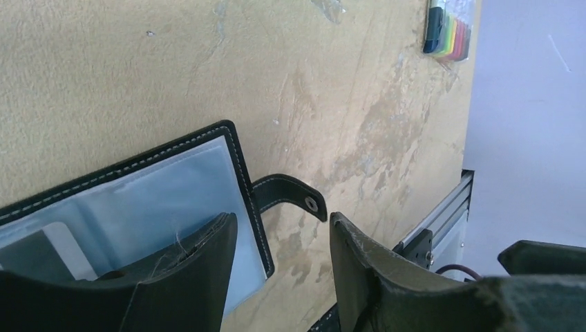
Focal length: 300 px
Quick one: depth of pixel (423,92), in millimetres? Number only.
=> 324
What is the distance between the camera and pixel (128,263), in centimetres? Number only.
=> 12.1
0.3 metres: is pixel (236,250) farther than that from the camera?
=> no
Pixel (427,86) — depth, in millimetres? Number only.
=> 327
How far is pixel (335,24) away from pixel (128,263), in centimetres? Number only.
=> 18.4
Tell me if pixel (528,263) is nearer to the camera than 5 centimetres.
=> no
